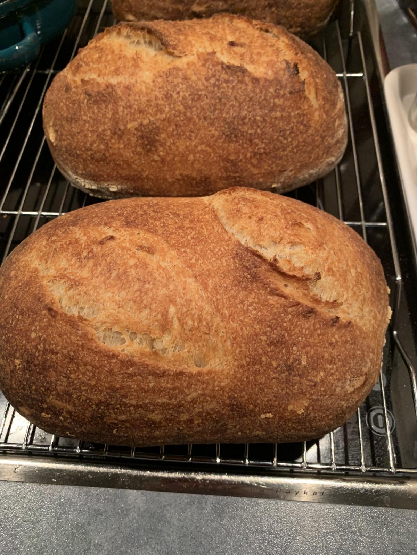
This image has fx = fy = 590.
The 3D distance between point (280, 221) and the bread loaf seen at (194, 110) comes to 12.6 cm.
Looking at point (280, 221) and point (35, 73), the camera sits closer to point (280, 221).
From the lens, the bread loaf seen at (194, 110) is about 47.0 cm away.
The distance from the camera to point (74, 477) is 41.9 cm.
The camera is separated from point (161, 161) by 47.9 cm.
From point (35, 73) to point (74, 477) it is 41.3 cm.
